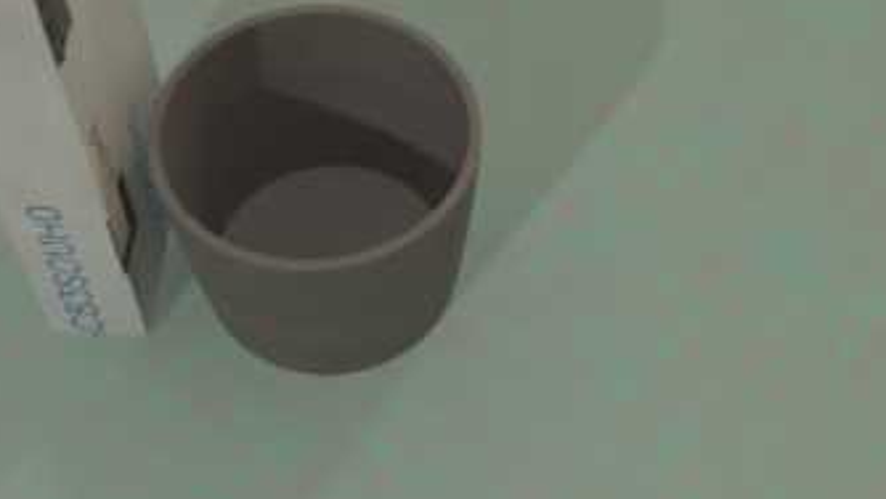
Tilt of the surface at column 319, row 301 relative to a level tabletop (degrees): 86°
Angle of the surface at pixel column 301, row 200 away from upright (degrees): 90°
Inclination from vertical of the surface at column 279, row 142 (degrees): 7°
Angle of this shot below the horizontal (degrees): 57°
